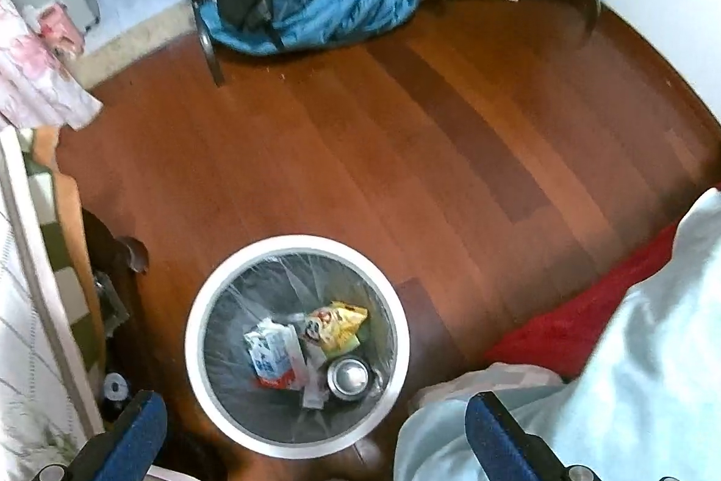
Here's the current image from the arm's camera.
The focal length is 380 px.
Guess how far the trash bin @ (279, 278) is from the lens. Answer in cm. 49.0 cm
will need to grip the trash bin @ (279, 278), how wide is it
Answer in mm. 250 mm
